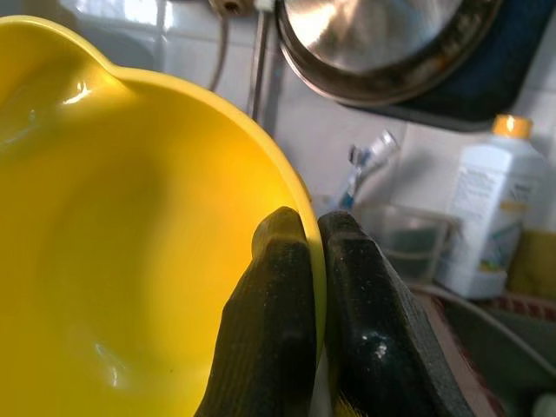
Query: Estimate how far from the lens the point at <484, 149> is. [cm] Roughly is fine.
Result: 43 cm
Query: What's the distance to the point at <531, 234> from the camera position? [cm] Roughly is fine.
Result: 48 cm
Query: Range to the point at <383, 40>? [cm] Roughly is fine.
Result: 41 cm
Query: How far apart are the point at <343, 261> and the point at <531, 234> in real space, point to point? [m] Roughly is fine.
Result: 0.53 m
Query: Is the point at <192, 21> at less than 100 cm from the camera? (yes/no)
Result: Yes
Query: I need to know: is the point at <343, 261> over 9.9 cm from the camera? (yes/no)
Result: No
